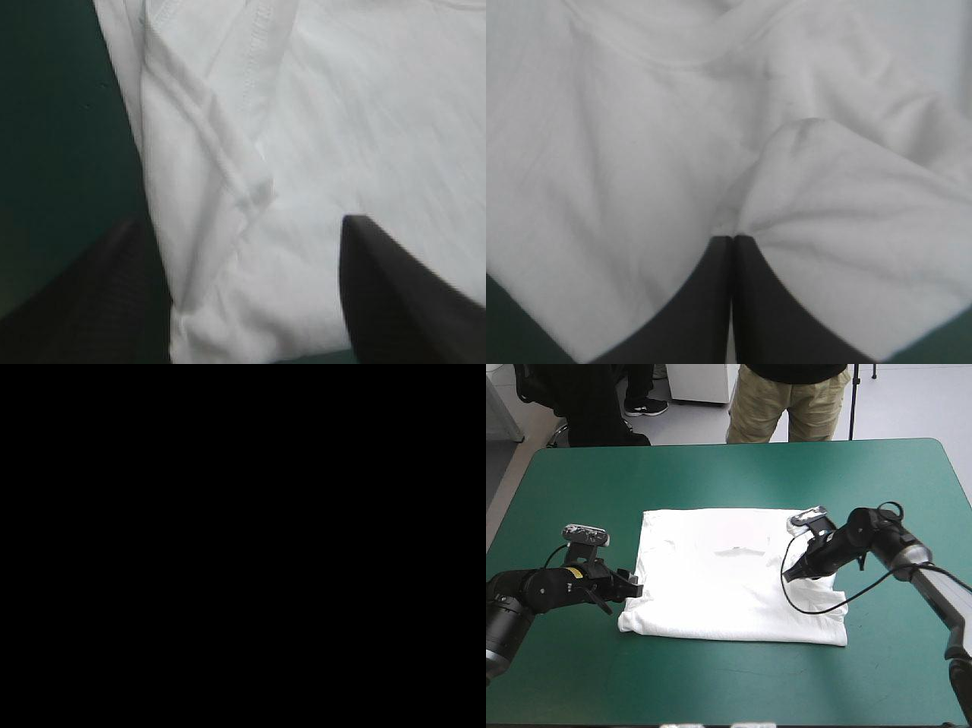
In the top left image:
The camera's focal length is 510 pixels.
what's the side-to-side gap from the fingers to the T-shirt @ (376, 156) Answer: 7.4 centimetres to the right
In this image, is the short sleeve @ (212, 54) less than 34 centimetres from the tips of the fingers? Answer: yes
